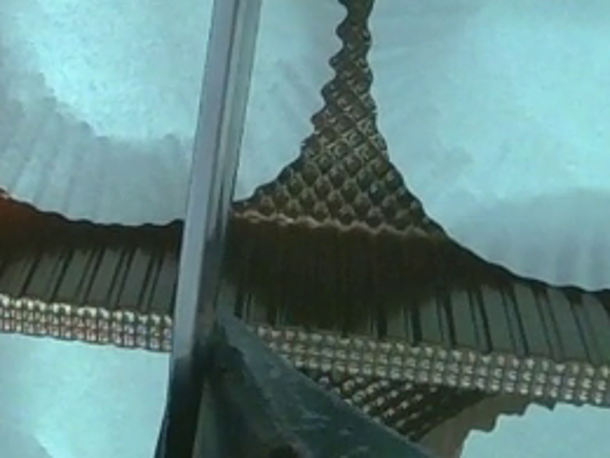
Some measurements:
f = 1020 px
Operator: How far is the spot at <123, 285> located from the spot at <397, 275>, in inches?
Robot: About 2.2 in apart.
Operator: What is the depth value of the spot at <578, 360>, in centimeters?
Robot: Roughly 19.6 cm from the viewpoint.
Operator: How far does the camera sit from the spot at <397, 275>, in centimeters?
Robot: The camera is 21.2 cm from the spot at <397, 275>.
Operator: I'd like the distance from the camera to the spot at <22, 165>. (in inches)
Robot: Approximately 8.0 in.
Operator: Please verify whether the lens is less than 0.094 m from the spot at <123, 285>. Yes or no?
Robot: no
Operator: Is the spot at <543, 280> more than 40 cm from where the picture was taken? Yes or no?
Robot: no
